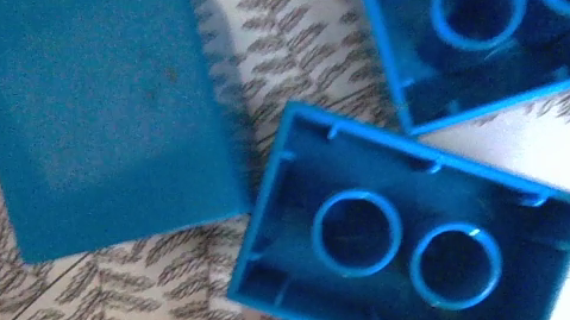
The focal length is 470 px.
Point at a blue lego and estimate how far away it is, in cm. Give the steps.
Position in the image: (393, 245)
Edge pixels: (258, 199), (555, 298)
Apparent span = sqrt((555 - 258)^2 + (298 - 199)^2) = 313 px
Physical span: about 4.6 cm
Depth = focal length * physical span / apparent span = 470 * 4.6 / 313 = 6.9 cm
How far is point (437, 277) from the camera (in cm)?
7.6
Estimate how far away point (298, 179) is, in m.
0.084
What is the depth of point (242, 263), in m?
0.069
